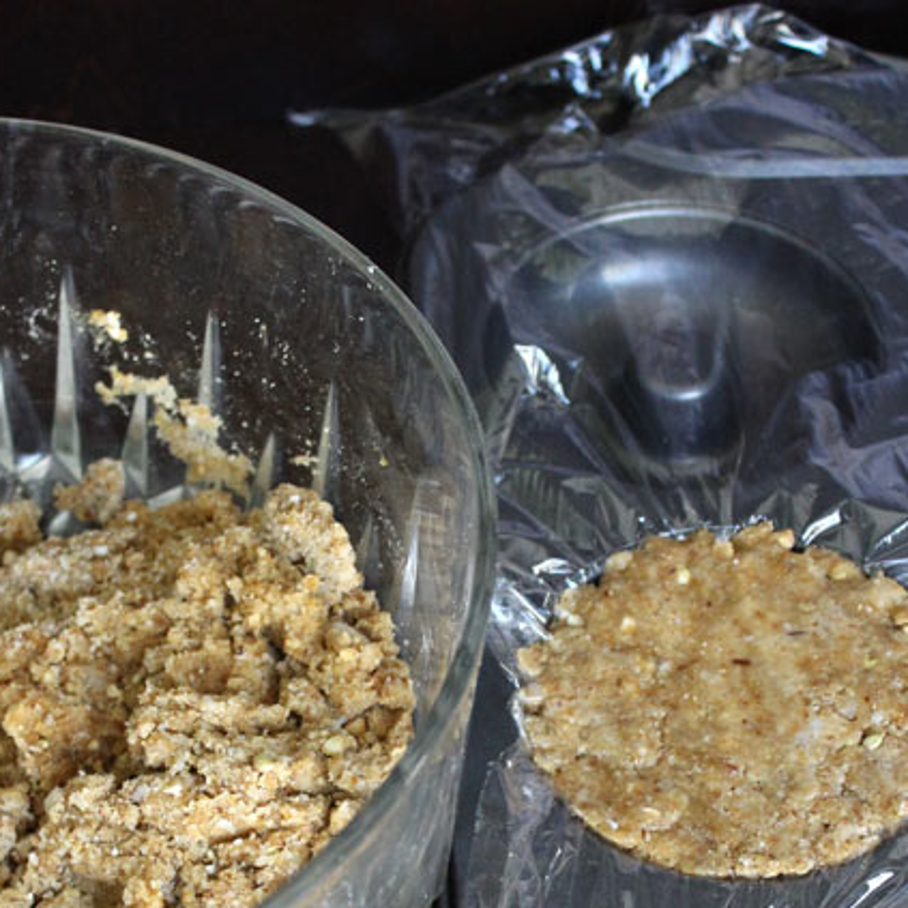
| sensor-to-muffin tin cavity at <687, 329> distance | 611 mm |
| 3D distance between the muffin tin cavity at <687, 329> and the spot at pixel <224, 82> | 138 mm |
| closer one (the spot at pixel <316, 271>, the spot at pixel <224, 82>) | The spot at pixel <316, 271> |
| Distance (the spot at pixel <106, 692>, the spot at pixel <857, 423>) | 184 mm |
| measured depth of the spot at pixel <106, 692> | 502 mm |
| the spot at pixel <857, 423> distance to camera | 586 mm |
